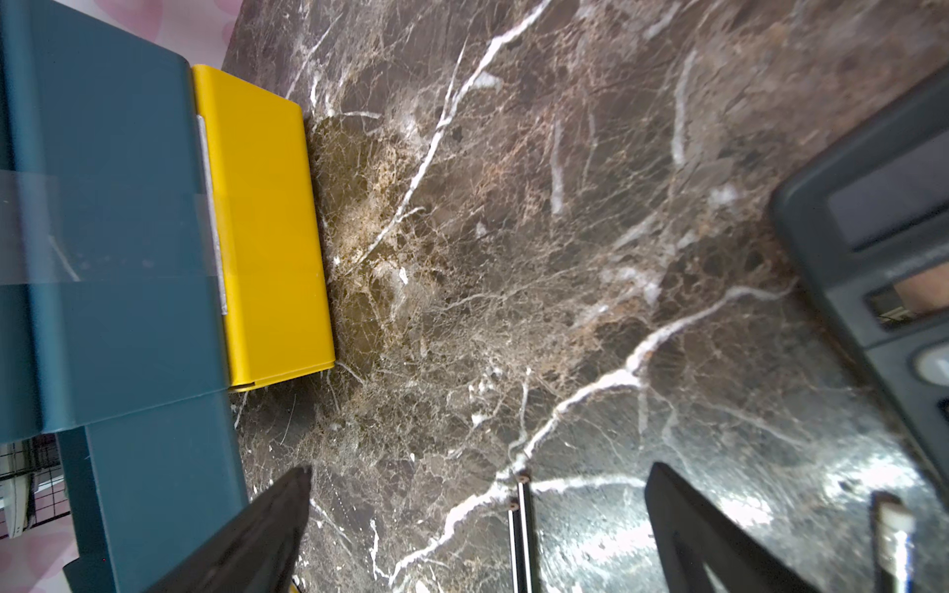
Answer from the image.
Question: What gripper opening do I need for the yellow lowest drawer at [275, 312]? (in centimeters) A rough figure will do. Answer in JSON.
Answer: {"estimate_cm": 7}

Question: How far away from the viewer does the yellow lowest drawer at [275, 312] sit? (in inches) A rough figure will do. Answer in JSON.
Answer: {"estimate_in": 9}

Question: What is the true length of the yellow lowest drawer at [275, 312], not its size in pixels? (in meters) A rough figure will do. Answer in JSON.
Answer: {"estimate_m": 0.20}

